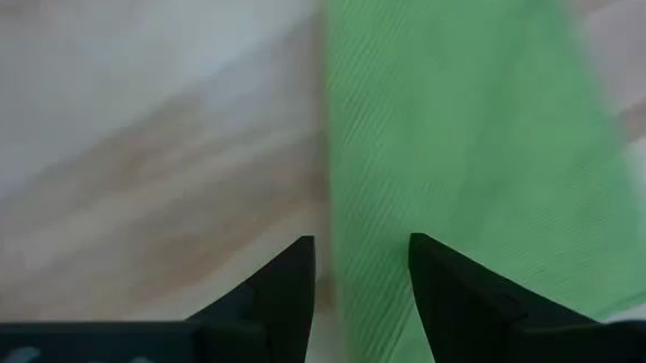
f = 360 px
What is the true 3D distance from the surface at (x=89, y=214) to the surface at (x=238, y=314)? I need it in inches. Reply in plain English.
Answer: The direct distance between the surface at (x=89, y=214) and the surface at (x=238, y=314) works out to 3.6 inches.
Please compute the straight-line distance between the surface at (x=106, y=223) and the surface at (x=474, y=135). I need it in inches. Reply in plain English.
Answer: The surface at (x=474, y=135) lies at a distance from the surface at (x=106, y=223) of about 5.4 inches.
Report the point-to-point distance between the surface at (x=138, y=212) and the surface at (x=508, y=165). I need it in inches. Reply in plain English.
Answer: As the crow flies, the surface at (x=138, y=212) to the surface at (x=508, y=165) is 5.5 inches.
The surface at (x=106, y=223) — depth? I need it in inches. Reply in plain English.
Answer: The distance from the camera to the surface at (x=106, y=223) is 4.8 inches.
